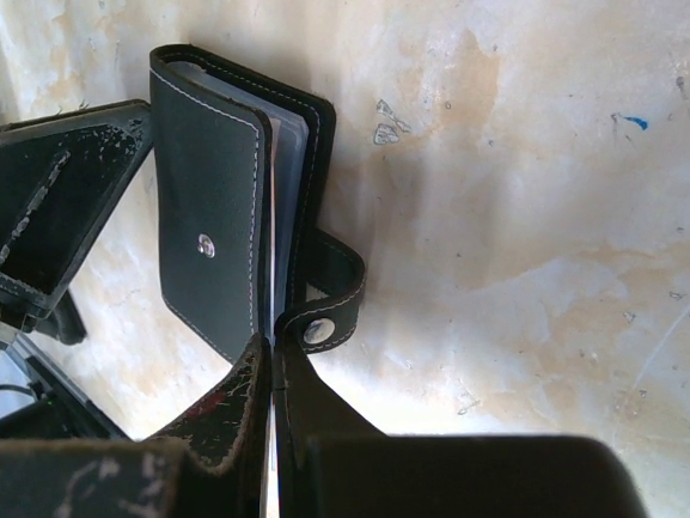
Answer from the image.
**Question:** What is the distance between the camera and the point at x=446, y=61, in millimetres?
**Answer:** 124 millimetres

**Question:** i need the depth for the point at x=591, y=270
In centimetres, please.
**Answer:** 11.8 centimetres

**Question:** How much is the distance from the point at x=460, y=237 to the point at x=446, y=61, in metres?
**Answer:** 0.043 metres

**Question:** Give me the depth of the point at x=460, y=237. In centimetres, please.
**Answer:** 13.7 centimetres

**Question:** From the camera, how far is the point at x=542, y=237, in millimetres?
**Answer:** 123 millimetres

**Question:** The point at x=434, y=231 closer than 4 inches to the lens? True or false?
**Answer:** false

